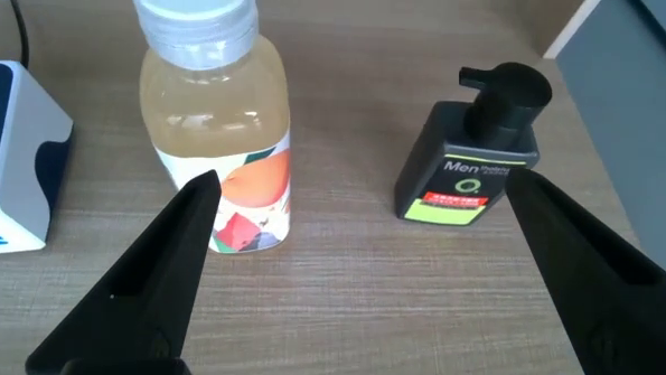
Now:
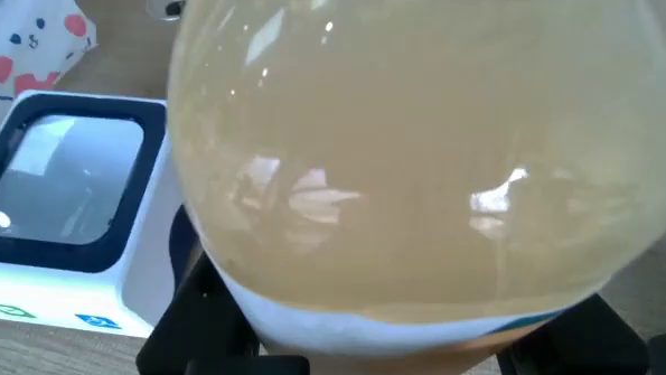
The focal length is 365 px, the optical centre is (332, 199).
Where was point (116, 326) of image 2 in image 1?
[3, 240]
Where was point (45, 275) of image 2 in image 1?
out of view
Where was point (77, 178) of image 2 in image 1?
out of view
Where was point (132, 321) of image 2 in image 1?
[17, 233]
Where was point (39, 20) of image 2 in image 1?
out of view
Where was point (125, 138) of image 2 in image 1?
out of view
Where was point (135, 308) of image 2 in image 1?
[16, 218]
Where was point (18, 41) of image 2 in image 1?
out of view
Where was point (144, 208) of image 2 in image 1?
[6, 142]
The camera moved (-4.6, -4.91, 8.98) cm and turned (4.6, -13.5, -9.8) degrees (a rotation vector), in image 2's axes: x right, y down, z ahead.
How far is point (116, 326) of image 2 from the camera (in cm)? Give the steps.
In image 1: (3, 240)
Lens distortion: small
With the camera's turn undone = (3, 240) rotated by (-4.6, 13.5, 9.8) degrees = (128, 219)
Parallax in y = 219 - 326 = -107 px
Pixels from centre = 219 - 199 = 20 px
Depth = (focal length × move down - pixels from centre × move ahead) / parallax = (365 × (-4.91) - 20 × 8.98) / (-107) = (-1792.15 - 179.6) / (-107) = -1971.75 / (-107) = 18.4 cm
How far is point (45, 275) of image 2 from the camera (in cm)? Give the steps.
In image 1: out of view, so can't triangulate
Estimated depth ≈ 15.4 cm
